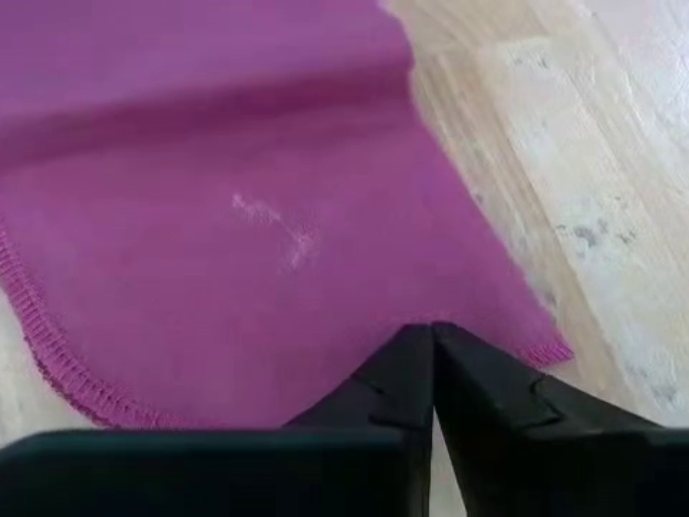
- How far from the spot at (20,464) is the spot at (128,362)?
a. 7.6 centimeters
b. 35.7 centimeters
c. 16.4 centimeters
d. 77.6 centimeters
- a.
- From the spot at (241,277), how far is the spot at (165,299)?
- 1.9 centimeters
- What distance separates the spot at (161,109) from the camera?
a. 5.9 centimeters
b. 13.0 centimeters
c. 28.6 centimeters
d. 62.8 centimeters
- b.
- Need depth of the spot at (20,464) from the camera.
a. 1.9 centimeters
b. 4.1 centimeters
c. 0.4 centimeters
d. 0.9 centimeters
- b.
- From the camera, how far is the spot at (128,362)?
a. 11.3 centimeters
b. 5.8 centimeters
- a.
- What is the distance between the camera and the spot at (241,277)?
a. 12.1 centimeters
b. 22.3 centimeters
- a.
